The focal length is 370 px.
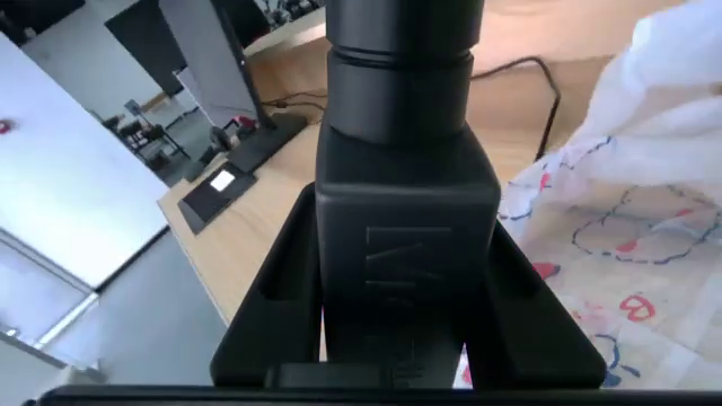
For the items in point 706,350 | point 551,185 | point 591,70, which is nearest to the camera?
point 706,350

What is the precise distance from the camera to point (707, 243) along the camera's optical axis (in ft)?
0.75

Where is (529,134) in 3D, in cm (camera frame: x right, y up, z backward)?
(20.7, 8.0, -43.8)

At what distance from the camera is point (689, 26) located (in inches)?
7.32

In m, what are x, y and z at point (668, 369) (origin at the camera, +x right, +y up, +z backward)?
(0.170, -0.091, -0.198)

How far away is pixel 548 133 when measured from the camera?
41.9cm

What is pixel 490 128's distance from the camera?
497 mm

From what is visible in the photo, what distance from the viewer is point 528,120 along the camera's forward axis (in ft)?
1.52

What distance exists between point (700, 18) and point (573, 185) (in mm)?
111

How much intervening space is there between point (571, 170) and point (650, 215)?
0.228ft

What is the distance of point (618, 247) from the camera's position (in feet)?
0.85

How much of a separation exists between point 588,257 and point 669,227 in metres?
0.05

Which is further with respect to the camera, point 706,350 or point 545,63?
point 545,63

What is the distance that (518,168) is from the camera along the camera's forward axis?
40.2cm

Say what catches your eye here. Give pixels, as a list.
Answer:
- bottle (401, 226)

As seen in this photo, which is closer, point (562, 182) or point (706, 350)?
point (706, 350)

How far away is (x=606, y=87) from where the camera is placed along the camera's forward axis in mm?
228

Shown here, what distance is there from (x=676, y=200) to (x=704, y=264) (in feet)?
0.16
